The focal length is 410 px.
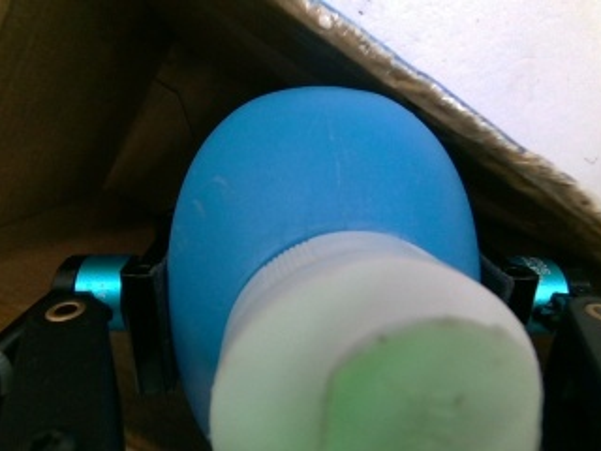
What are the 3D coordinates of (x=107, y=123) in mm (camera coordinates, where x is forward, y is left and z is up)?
(185, 90, 48)

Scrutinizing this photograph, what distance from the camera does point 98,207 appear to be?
0.199 metres

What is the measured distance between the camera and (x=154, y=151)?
0.230m

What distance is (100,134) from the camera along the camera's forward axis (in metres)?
0.181

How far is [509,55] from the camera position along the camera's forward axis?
0.233 meters

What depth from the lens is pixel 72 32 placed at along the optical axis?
0.118m

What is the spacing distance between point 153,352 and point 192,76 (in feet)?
0.597

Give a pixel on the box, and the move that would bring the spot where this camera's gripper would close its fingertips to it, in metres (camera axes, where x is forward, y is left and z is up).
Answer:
(17, 123), offset (-0.002, 0.084, 0.037)

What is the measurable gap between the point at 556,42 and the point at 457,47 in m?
0.056

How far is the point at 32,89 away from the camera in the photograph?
112 millimetres

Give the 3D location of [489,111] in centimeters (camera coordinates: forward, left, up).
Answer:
(23.9, -10.7, 6.5)

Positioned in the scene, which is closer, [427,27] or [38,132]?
[38,132]

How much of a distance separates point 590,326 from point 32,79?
5.61 inches

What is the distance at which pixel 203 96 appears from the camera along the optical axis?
226 mm

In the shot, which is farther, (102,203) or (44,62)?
(102,203)

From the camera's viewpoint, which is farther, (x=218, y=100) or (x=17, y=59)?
(x=218, y=100)

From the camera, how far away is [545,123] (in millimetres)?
243
